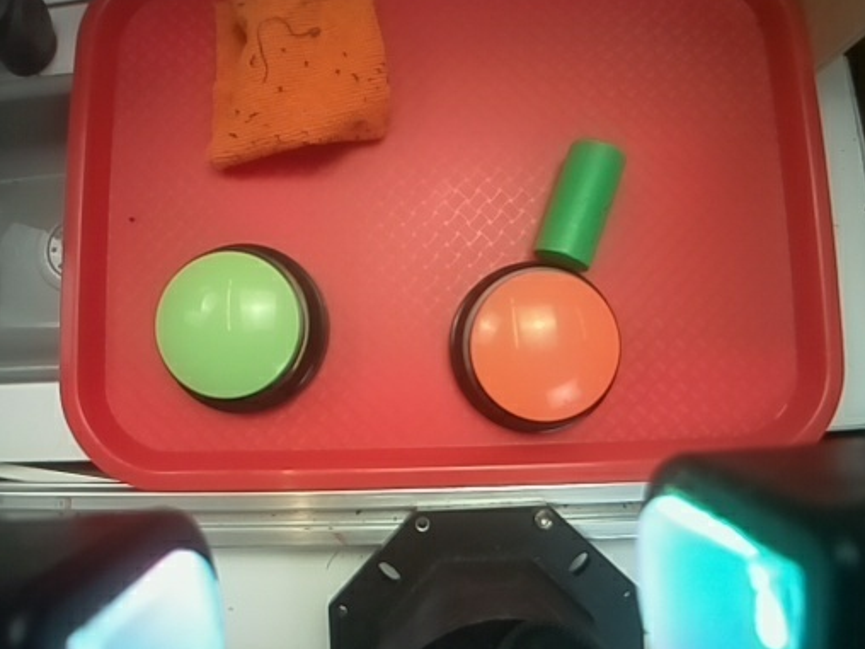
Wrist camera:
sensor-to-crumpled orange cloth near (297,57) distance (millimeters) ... 272
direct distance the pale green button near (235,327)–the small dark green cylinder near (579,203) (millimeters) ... 178
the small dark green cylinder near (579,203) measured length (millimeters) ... 65
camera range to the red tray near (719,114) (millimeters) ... 311
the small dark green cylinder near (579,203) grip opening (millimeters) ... 30
